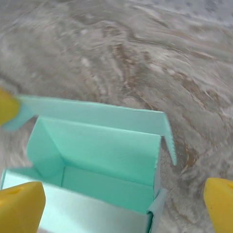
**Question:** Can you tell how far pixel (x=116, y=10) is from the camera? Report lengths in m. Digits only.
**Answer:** 0.523

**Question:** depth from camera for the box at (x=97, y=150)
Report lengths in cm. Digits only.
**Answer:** 22.6

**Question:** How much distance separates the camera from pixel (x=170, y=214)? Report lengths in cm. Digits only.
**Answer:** 25.3

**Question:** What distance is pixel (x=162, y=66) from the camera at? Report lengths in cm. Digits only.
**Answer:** 39.9

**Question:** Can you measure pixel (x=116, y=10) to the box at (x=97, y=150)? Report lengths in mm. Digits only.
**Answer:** 447

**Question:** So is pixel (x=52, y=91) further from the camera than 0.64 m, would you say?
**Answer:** Nope

